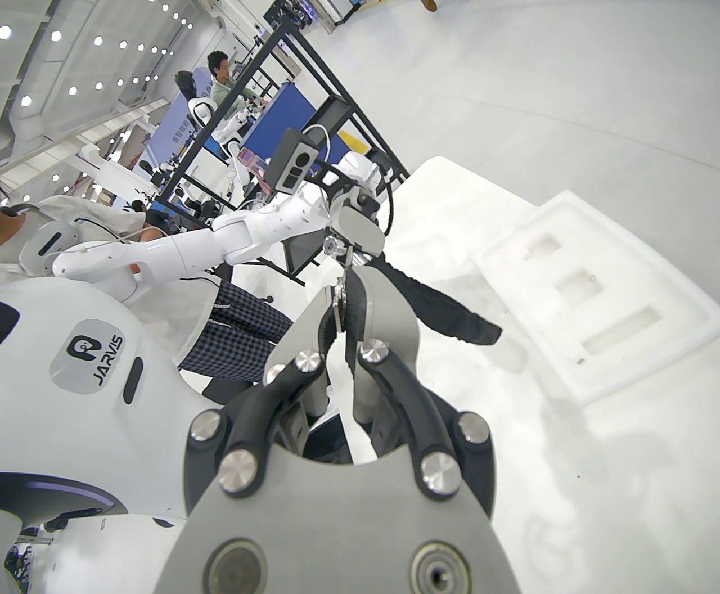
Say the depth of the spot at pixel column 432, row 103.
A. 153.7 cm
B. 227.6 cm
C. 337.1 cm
B
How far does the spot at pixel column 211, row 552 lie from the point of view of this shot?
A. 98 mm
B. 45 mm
B
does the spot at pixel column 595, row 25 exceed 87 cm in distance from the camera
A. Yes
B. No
A
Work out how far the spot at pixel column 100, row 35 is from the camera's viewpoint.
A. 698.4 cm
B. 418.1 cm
B
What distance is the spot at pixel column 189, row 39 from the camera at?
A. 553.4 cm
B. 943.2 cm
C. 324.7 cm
A
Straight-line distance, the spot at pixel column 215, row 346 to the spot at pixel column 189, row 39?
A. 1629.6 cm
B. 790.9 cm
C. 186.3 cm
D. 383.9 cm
B
